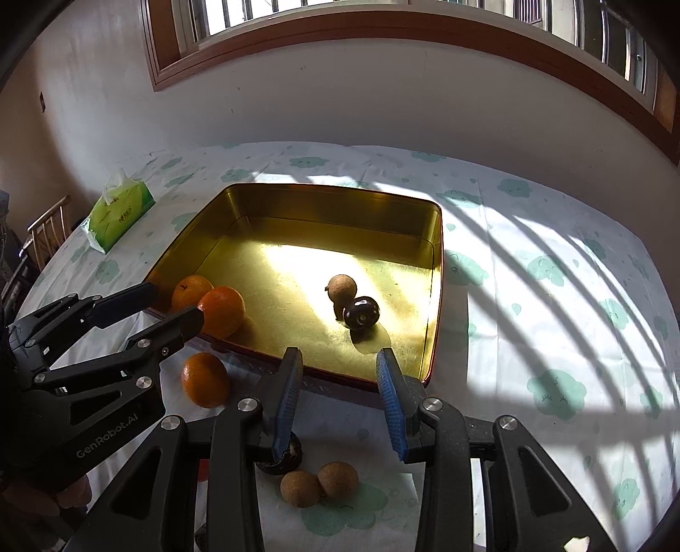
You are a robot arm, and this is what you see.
Is it the case that point column 438, row 268 lies farther from the camera than point column 189, row 446? True or false?
Answer: true
How far off is point column 505, row 223 from whoever took this picture?
Answer: 276 mm
Need to know if point column 350, row 77 is further from the camera than point column 190, row 320. True or false?
Answer: true
Is the separation between point column 341, row 97 and the camera under 1000 mm? True or false?
Answer: true
Can you tell how far point column 242, row 88 is from the camera?
Answer: 497 mm
